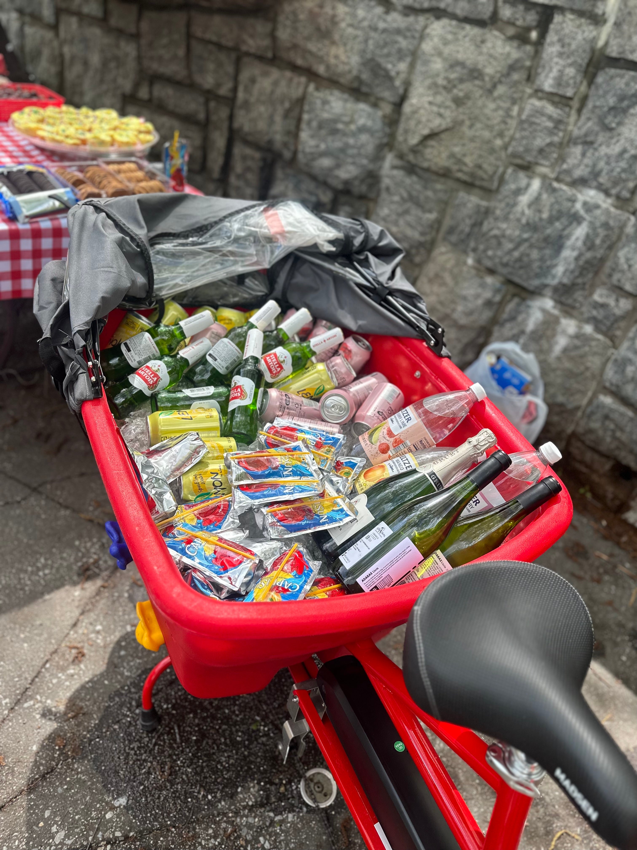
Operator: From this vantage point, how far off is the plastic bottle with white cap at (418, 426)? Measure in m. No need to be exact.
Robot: The estimated depth of the plastic bottle with white cap at (418, 426) from the camera is 1.2 metres.
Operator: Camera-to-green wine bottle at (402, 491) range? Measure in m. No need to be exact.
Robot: Relative to the camera, the green wine bottle at (402, 491) sits at a depth of 1.1 metres.
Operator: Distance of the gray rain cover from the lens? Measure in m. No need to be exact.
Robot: Along the camera's viewing axis, the gray rain cover is 1.4 metres out.
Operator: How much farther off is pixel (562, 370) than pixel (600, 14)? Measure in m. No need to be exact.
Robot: The front-to-back separation from pixel (600, 14) back to pixel (562, 370) is 0.3 metres.
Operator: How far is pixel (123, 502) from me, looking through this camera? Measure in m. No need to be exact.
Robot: Relative to the camera, pixel (123, 502) sits at a depth of 1.0 metres.
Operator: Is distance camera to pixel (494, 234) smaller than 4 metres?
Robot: Yes.
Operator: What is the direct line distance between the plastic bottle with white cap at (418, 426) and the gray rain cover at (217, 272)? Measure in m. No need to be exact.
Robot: As the crow flies, the plastic bottle with white cap at (418, 426) to the gray rain cover at (217, 272) is 0.5 metres.
